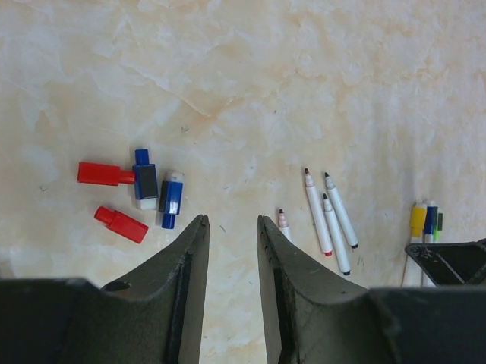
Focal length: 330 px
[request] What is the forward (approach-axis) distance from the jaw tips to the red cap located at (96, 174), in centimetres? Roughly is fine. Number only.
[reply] 5
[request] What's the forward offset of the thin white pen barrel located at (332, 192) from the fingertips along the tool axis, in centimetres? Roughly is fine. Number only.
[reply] 12
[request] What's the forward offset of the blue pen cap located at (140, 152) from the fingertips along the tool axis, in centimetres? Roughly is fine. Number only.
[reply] 8
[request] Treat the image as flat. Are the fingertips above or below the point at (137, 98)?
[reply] below
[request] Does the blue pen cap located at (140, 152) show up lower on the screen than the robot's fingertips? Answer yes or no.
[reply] no
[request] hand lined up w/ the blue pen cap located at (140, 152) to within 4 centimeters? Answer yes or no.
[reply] no
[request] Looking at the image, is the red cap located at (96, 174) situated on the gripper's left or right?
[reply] left
